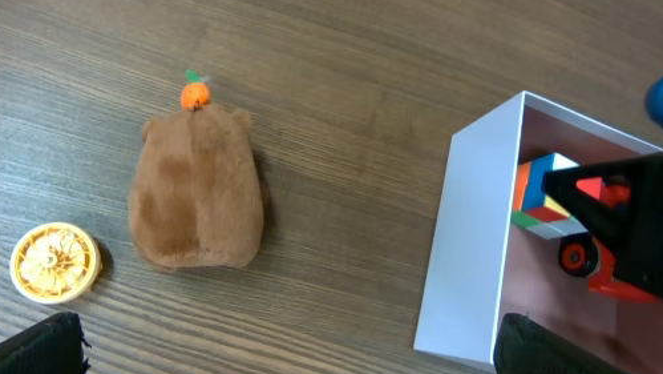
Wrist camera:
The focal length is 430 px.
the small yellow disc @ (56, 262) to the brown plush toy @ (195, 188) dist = 4.2 inches
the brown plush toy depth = 9.8 inches
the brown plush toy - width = 2.9 inches
